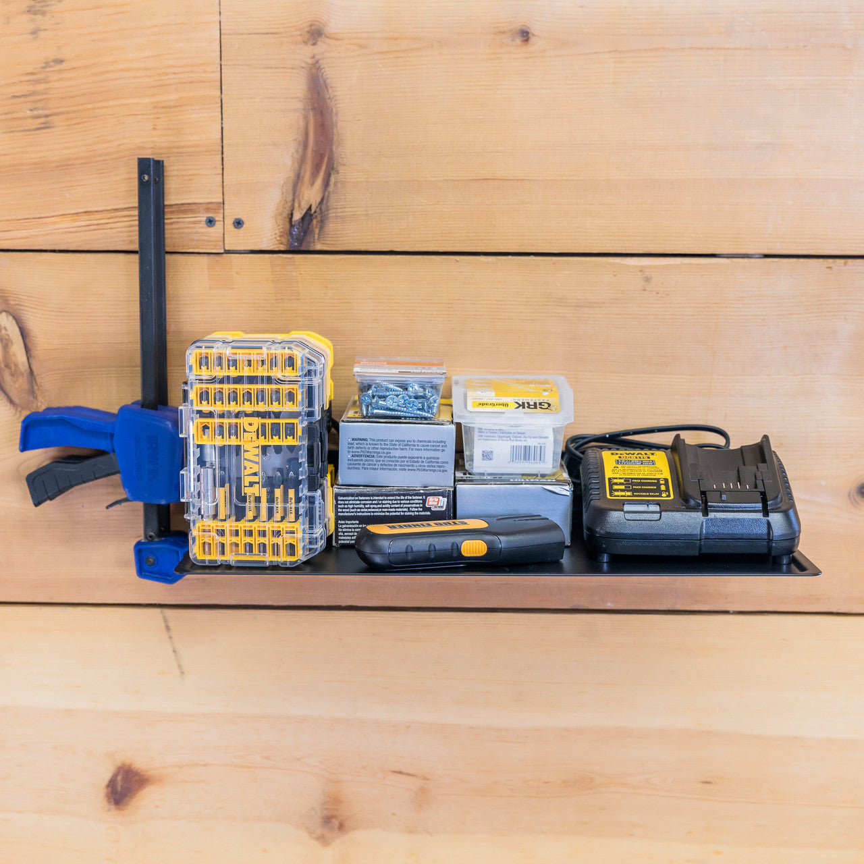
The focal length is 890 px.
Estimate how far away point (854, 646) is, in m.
0.739
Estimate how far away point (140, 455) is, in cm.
64.4
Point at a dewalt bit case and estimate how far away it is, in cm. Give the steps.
Pixel: (258, 448)
Endpoints: (254, 564), (259, 336)
Span in pixels = sqrt((259 - 254)**2 + (564 - 336)**2) = 228 px
Real span ~ 15.7 cm
Depth = focal length * real span / span in pixels = 890 * 15.7 / 228 = 61.3 cm
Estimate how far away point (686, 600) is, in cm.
73.6
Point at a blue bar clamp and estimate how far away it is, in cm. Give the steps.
Pixel: (136, 421)
Endpoints: (140, 576), (150, 158)
Span in pixels = sqrt((150 - 140)**2 + (576 - 158)**2) = 418 px
Real span ~ 31.2 cm
Depth = focal length * real span / span in pixels = 890 * 31.2 / 418 = 66.4 cm
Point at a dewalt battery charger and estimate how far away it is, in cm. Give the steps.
Pixel: (688, 502)
Endpoints: (582, 497), (793, 505)
Span in pixels = sqrt((793 - 582)**2 + (505 - 497)**2) = 211 px
Real span ~ 14.4 cm
Depth = focal length * real span / span in pixels = 890 * 14.4 / 211 = 60.7 cm
